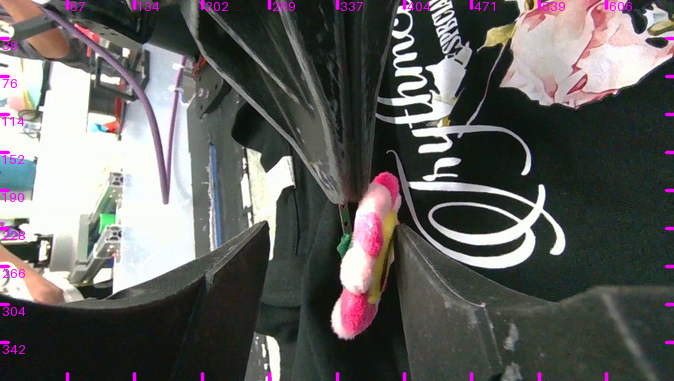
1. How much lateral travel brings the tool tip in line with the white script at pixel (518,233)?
Right: 2.9 inches
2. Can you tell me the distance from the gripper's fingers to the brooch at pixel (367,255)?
Roughly 1.2 inches
